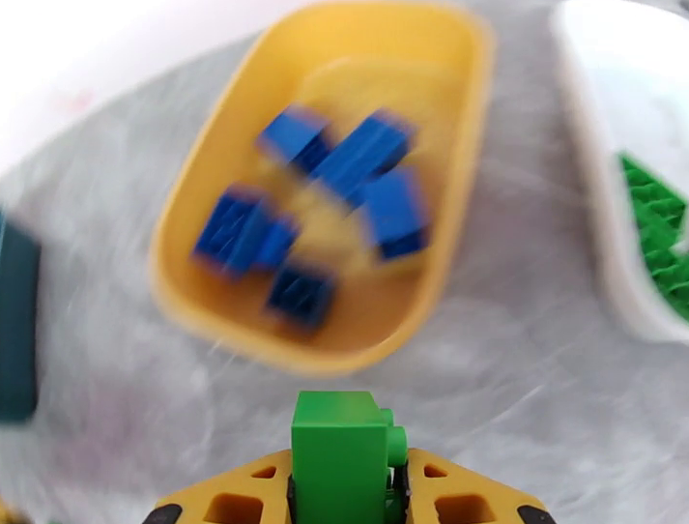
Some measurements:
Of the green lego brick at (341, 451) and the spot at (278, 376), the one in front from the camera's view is the green lego brick at (341, 451).
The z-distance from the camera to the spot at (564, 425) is one hundred eighty-eight millimetres.
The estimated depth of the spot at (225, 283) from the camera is two hundred sixty-two millimetres.
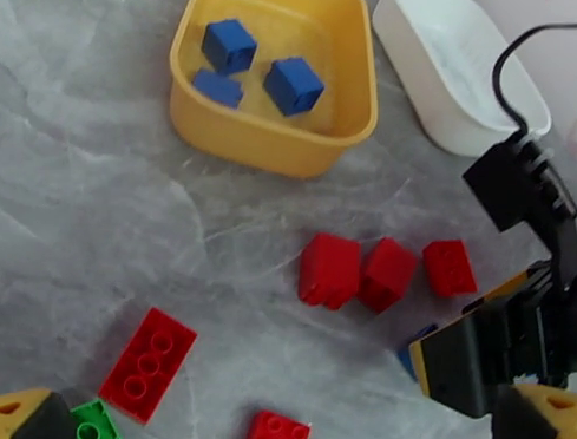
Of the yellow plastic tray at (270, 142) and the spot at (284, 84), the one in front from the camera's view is the yellow plastic tray at (270, 142).
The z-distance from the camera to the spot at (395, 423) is three hundred twenty-two millimetres.
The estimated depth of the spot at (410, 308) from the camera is three hundred seventy-five millimetres.
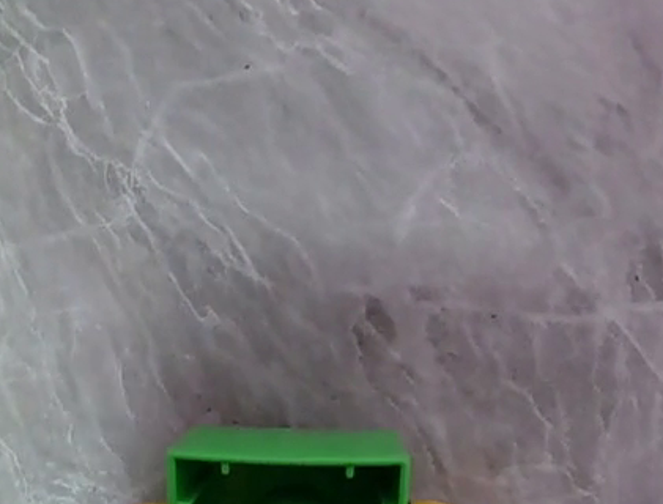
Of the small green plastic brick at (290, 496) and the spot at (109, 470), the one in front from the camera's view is the small green plastic brick at (290, 496).
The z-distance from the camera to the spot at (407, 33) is one hundred nine millimetres.
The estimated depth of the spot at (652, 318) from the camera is one hundred six millimetres.
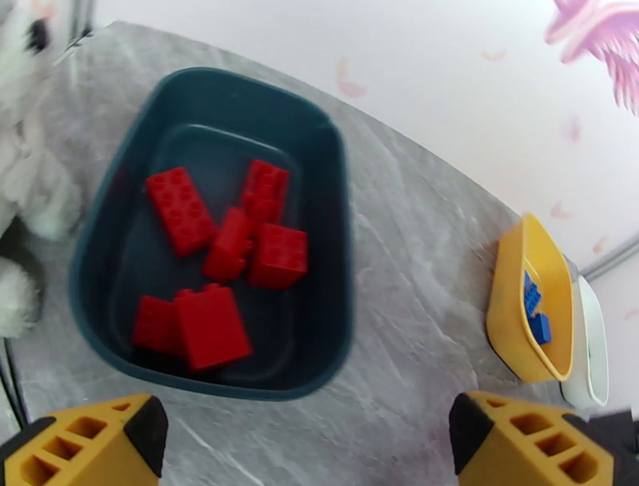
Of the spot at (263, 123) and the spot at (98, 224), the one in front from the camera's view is the spot at (98, 224).
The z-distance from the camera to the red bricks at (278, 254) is two hundred twenty-six millimetres.
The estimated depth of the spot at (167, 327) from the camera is one hundred eighty-five millimetres.
